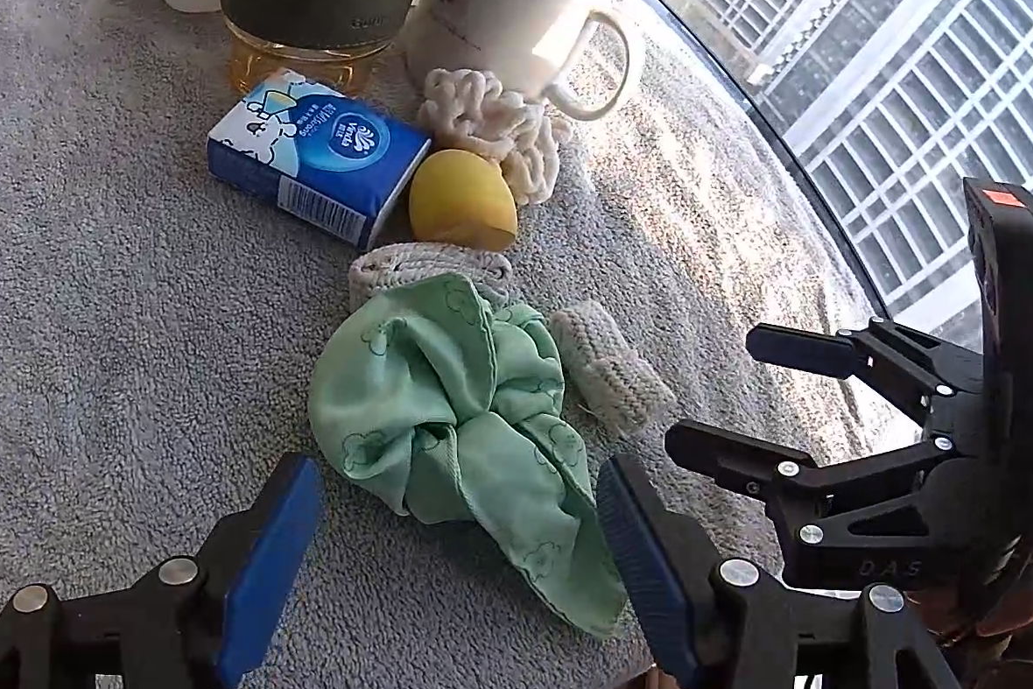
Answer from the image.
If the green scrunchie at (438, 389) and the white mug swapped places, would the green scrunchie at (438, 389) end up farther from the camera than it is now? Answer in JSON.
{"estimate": "yes"}

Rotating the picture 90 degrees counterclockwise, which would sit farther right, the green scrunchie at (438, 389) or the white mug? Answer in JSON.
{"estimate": "the green scrunchie"}

